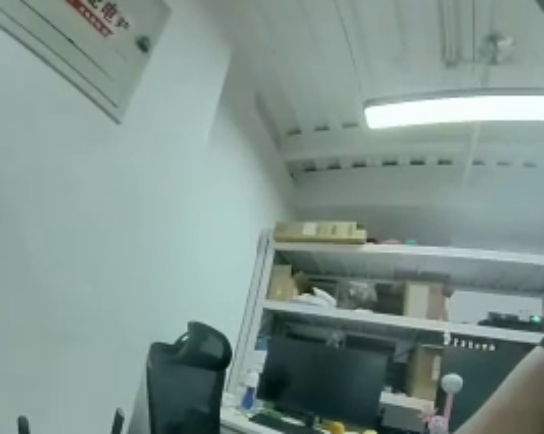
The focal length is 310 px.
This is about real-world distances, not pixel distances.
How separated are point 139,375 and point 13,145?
750 mm

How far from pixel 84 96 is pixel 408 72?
80.12 inches

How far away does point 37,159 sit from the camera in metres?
0.568

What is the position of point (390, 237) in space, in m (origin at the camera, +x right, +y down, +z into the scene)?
(1.151, 0.168, 3.118)

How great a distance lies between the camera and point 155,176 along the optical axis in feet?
3.096

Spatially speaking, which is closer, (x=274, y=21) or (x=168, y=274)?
(x=168, y=274)

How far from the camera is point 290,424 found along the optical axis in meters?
1.308

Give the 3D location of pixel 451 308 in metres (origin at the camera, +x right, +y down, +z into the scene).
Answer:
(1.241, 0.550, 2.036)

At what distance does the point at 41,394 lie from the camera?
0.495m

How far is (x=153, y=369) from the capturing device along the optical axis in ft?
2.800

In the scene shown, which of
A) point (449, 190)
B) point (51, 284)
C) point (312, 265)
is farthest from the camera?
point (449, 190)

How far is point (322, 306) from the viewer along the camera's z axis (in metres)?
1.961

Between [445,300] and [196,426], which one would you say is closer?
[196,426]

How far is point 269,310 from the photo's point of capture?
2.060m

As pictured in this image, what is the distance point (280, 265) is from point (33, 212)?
1.724 meters

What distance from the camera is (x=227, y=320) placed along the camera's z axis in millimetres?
1756

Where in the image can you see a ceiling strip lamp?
(473, 109)

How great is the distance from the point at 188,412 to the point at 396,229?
8.494 ft
